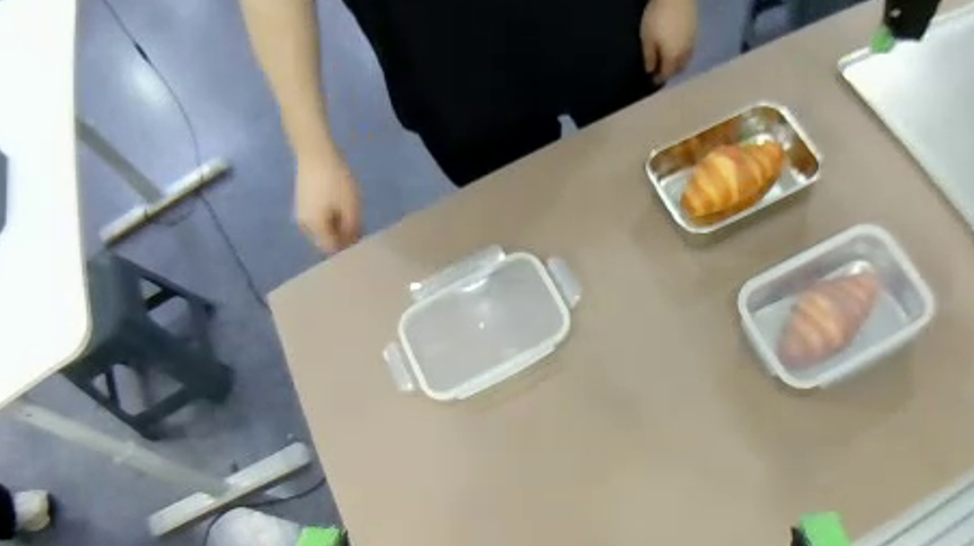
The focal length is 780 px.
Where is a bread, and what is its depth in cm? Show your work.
Location: (735, 173)
Edges: (707, 153), (756, 202)
Size in pixels = √((756 − 707)² + (202 − 153)²) = 69 px
Real size ≈ 8.1 cm
Depth = focal length × real size ÷ size in pixels = 780 × 8.1 ÷ 69 = 91.6 cm
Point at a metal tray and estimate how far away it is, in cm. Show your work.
Location: (759, 124)
Edges: (664, 204), (805, 132)
Size in pixels = √((805 − 664)² + (204 − 132)²) = 158 px
Real size ≈ 18.9 cm
Depth = focal length × real size ÷ size in pixels = 780 × 18.9 ÷ 158 = 93.3 cm
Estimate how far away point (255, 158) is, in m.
2.237
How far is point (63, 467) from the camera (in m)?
1.947
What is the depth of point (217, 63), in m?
2.451
